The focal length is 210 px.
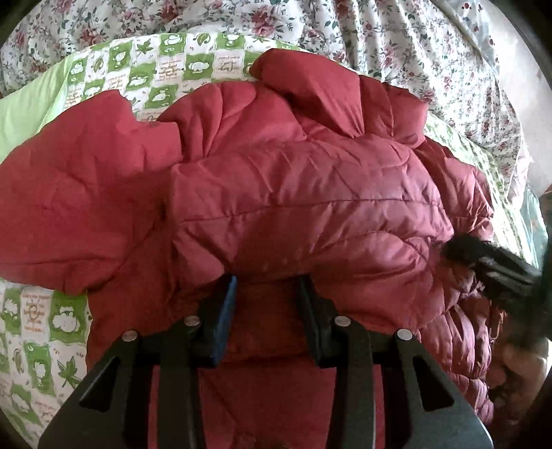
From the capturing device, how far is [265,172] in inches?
4.26

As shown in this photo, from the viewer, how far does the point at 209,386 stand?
0.282 feet

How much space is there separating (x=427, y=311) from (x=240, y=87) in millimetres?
248

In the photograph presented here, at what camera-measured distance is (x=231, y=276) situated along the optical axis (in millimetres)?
109

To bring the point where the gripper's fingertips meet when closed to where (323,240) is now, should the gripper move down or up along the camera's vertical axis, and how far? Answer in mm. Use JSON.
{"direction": "up", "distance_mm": 27}

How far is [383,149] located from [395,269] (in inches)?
3.33

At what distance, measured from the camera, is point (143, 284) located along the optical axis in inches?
3.90

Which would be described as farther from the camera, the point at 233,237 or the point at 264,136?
the point at 264,136

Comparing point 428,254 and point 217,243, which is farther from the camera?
point 428,254

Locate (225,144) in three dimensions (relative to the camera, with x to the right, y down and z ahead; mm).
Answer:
(-28, -57, 139)

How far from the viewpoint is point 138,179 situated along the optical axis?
4.33 inches

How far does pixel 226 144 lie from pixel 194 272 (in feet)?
0.29

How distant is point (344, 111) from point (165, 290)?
229 mm

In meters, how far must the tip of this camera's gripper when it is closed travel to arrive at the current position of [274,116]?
0.14

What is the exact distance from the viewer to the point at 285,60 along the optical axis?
0.17 metres

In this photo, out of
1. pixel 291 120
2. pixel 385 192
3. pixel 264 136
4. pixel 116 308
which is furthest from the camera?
pixel 291 120

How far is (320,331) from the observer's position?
74 mm

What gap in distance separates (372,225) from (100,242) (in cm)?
16.0

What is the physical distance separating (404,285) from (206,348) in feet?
0.42

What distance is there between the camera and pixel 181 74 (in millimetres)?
210

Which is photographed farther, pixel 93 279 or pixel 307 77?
pixel 307 77

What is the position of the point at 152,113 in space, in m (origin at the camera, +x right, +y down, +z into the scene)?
(-0.128, -0.127, 0.190)

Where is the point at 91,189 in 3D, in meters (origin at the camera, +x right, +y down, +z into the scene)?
(-0.107, -0.023, 0.097)

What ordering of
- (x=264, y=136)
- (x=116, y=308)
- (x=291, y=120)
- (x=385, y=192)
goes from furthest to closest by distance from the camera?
(x=291, y=120) > (x=264, y=136) > (x=385, y=192) > (x=116, y=308)

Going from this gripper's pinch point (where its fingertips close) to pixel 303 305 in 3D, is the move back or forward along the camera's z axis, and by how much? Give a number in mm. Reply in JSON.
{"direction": "back", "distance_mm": 33}

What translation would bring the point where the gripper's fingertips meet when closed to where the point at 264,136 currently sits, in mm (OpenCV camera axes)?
(-1, -105, 25)

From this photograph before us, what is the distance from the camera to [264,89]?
184 mm
